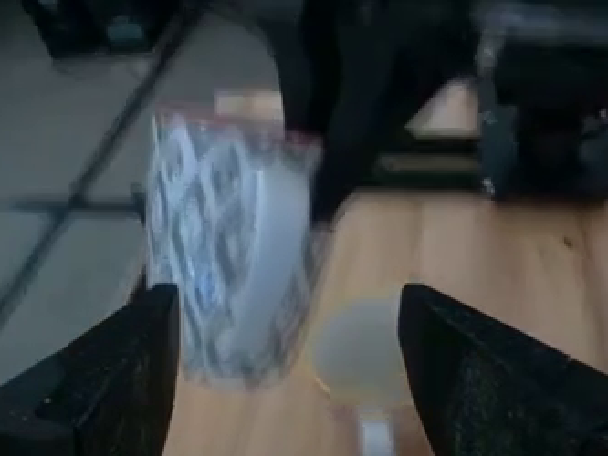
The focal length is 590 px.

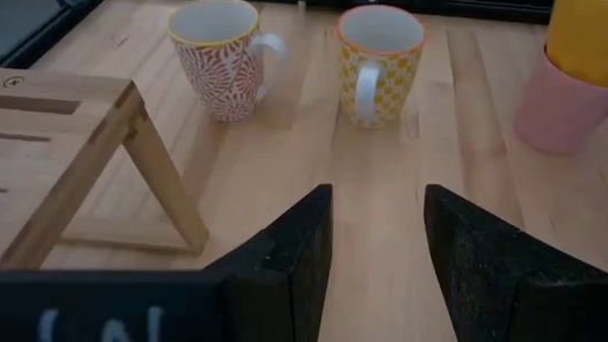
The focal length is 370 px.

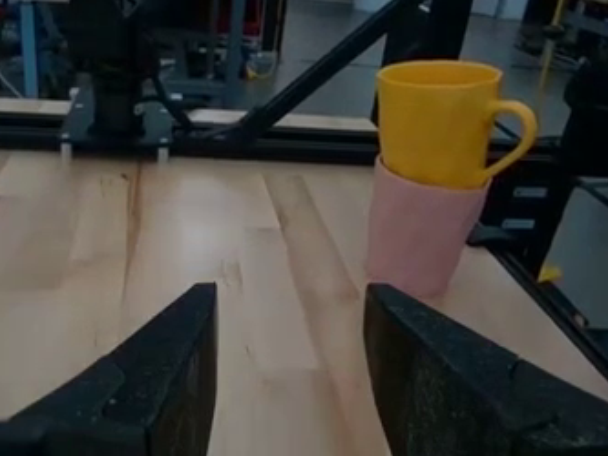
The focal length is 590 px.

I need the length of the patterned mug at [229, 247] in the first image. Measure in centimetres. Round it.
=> Roughly 11 centimetres
